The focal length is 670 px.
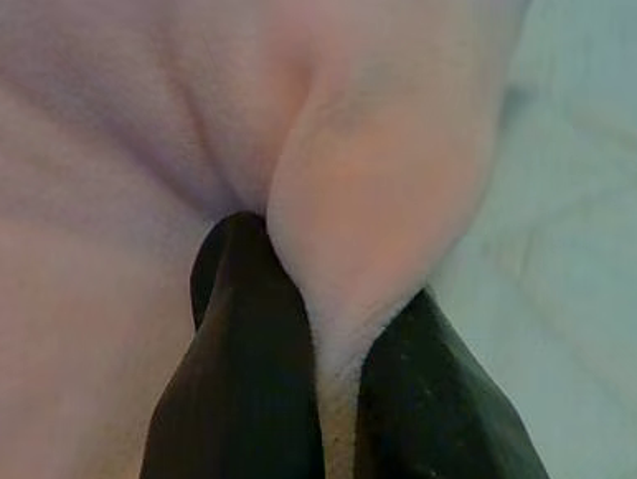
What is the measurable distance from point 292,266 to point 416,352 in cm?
1.6

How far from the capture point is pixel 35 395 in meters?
0.082

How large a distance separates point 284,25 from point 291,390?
47mm

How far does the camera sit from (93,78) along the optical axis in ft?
0.288

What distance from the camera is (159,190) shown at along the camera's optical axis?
0.094 metres

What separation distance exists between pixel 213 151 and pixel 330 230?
2.5 cm

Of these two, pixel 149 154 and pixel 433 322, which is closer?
pixel 433 322

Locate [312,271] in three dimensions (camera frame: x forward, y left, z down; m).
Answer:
(0.070, 0.001, 0.003)

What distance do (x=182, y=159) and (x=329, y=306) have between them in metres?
0.036

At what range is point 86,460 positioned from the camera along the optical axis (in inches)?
3.21

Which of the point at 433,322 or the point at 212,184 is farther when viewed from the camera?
the point at 212,184

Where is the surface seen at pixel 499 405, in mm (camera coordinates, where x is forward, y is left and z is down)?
(65, -17, 15)

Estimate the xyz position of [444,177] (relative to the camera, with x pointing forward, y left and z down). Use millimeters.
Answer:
(79, -15, -7)

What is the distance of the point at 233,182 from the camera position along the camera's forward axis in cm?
8.8

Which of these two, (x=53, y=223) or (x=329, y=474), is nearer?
(x=329, y=474)

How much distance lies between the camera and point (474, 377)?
65 mm

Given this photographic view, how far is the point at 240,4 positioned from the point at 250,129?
0.017 metres

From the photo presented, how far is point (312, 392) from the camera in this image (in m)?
0.062

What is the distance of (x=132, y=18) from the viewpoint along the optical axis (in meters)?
0.086

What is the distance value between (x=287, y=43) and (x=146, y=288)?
0.128 ft

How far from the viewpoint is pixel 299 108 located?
0.267 ft
